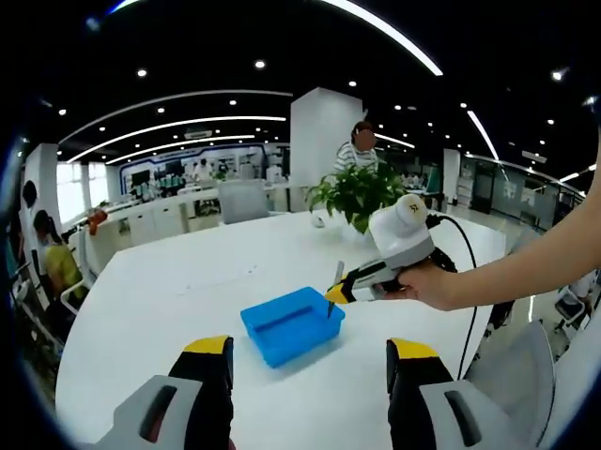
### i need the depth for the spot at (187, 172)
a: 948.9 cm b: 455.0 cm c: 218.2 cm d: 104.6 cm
b

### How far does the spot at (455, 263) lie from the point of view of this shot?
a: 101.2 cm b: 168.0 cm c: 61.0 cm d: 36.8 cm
c

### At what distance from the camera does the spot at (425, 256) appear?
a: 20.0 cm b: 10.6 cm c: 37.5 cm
a

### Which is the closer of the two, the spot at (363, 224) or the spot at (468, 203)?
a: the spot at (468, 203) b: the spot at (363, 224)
b

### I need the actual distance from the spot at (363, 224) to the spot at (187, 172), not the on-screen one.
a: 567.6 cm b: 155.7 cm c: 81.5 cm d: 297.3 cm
a

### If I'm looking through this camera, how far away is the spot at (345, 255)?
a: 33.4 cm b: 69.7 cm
b

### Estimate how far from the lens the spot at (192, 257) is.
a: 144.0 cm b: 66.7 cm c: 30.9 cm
b

